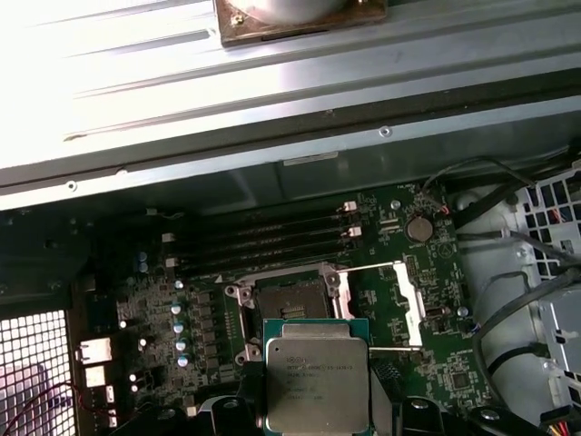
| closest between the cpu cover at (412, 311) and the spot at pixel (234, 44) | the cpu cover at (412, 311) |
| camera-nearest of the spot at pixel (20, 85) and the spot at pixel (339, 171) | the spot at pixel (339, 171) |
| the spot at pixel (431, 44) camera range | 0.331 metres |
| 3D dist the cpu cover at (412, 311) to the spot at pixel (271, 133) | 0.202 metres |
